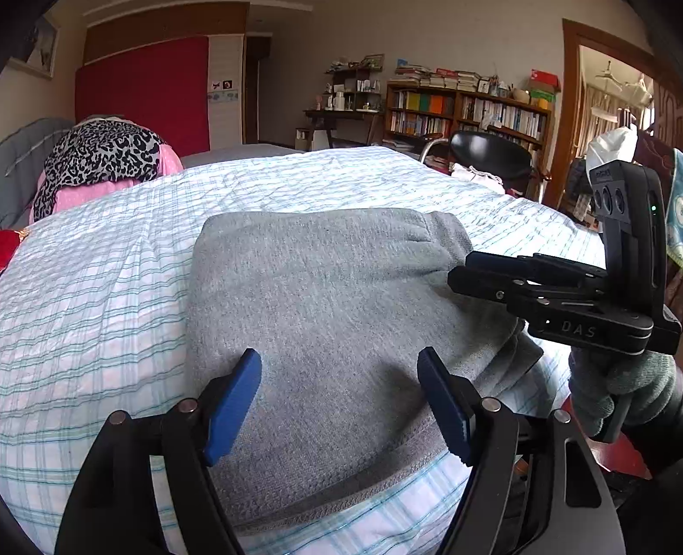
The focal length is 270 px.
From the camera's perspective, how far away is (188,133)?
2619 mm

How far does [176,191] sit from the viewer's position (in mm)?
518

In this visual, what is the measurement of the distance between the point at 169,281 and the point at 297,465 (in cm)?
26.2

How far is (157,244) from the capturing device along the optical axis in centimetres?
33.5

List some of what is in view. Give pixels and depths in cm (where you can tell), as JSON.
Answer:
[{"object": "bookshelf", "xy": [464, 113], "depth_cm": 180.6}, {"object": "bed", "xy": [105, 277]}]

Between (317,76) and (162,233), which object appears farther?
(317,76)

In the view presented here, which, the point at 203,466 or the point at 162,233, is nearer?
the point at 203,466

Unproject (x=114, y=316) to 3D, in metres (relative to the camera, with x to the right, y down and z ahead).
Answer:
(-0.230, 0.038, 0.195)

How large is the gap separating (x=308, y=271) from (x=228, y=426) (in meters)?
0.121

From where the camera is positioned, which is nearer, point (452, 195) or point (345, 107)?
point (452, 195)

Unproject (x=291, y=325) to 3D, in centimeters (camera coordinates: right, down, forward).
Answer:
(-2.7, 2.6, 14.2)

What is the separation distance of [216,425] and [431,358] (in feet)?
0.270

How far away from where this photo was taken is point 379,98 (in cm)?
260.9

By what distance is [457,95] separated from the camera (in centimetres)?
172.9

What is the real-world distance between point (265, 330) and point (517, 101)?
90.61 inches

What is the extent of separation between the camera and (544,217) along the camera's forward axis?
472 mm

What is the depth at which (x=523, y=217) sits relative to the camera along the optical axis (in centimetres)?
45.1

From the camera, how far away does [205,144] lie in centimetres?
284.9
